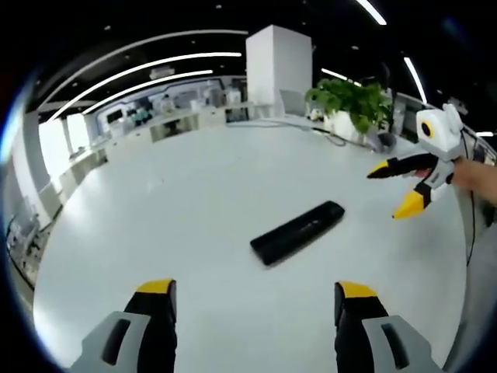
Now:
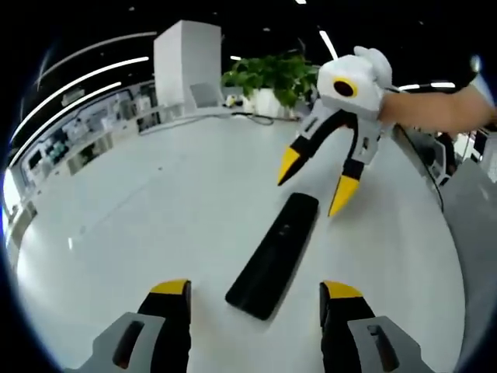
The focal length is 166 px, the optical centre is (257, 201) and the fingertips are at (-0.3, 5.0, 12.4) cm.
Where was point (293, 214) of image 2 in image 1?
[323, 213]
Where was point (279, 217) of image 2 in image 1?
[312, 213]
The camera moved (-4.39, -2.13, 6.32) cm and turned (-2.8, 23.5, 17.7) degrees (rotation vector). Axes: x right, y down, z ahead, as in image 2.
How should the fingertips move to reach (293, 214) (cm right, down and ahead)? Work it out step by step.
In image 1: (323, 213)
Lens distortion: too large to triangulate
Depth by eye: about 18.2 cm
Right of the camera = (x - centre x) * depth / focal length = (293 - 257) * 18.2 / 166 = 3.9 cm
Down from the camera = (y - centre y) * depth / focal length = (214 - 201) * 18.2 / 166 = 1.4 cm
From the fingertips = (right, down, depth) - fingertips = (3.9, 1.4, 18.2) - (-0.3, 5.0, 12.4) = (4.2, -3.6, 5.8) cm
Would closing now pinch that exact spot? no
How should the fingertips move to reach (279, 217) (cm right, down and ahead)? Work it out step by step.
In image 1: (312, 213)
Lens distortion: small
Corrected for the turn = (312, 213) rotated by (2.8, -23.5, -17.7) degrees = (243, 198)
Shift in x = 243 - 279 = -36 px
Pixels from centre = 243 - 257 = -14 px
Depth = (focal length * move right - pixels from centre * move ahead) / shift = (166 * (-4.39) - (-14) * 6.32) / (-36) = (-728.74 - (-88.48)) / (-36) = -640.26 / (-36) = 17.8 cm
Right of the camera = (x - centre x) * depth / focal length = (279 - 257) * 17.8 / 166 = 2.4 cm
Down from the camera = (y - centre y) * depth / focal length = (217 - 201) * 17.8 / 166 = 1.7 cm
From the fingertips = (right, down, depth) - fingertips = (2.4, 1.7, 17.8) - (-0.3, 5.0, 12.4) = (2.7, -3.3, 5.4) cm
Would closing now pinch that exact spot? no
